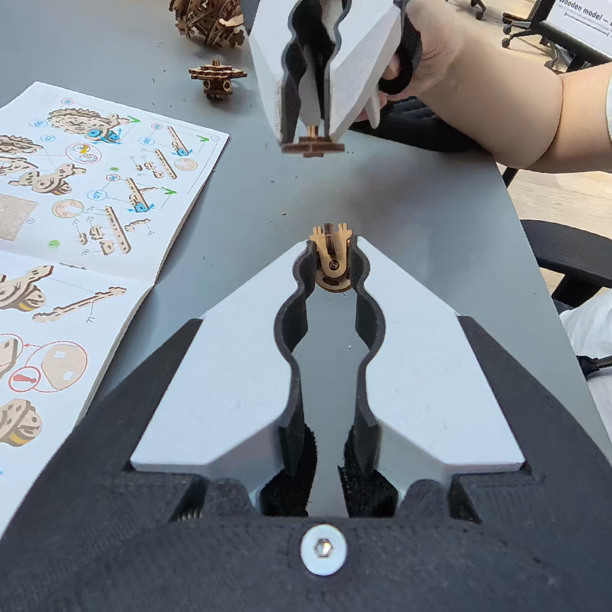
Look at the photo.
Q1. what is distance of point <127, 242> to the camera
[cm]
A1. 22.1 centimetres

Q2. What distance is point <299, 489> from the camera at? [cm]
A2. 17.5 centimetres

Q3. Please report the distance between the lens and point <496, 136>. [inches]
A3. 13.6 inches

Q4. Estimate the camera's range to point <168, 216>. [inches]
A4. 9.3 inches

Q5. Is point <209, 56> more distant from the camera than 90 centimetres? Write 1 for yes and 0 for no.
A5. 0

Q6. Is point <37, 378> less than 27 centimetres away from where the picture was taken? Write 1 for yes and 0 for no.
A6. 1

